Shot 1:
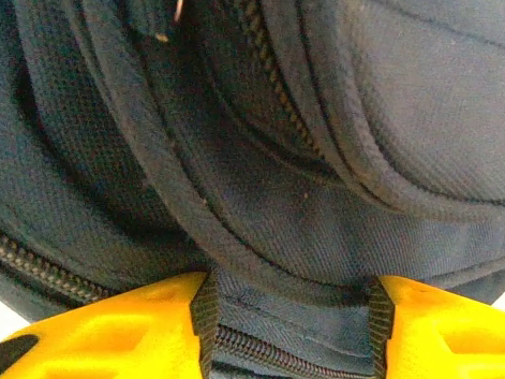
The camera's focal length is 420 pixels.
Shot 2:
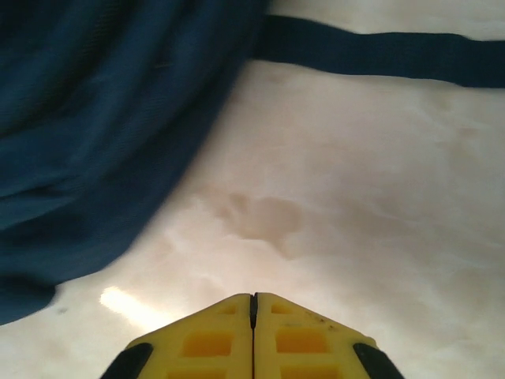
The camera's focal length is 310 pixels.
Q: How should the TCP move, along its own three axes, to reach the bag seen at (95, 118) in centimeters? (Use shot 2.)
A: The move is 6.0 cm left, 4.7 cm up and 5.0 cm forward.
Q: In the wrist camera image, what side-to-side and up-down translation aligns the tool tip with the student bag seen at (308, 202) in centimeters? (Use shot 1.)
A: Move the gripper 0.3 cm right and 2.3 cm up.
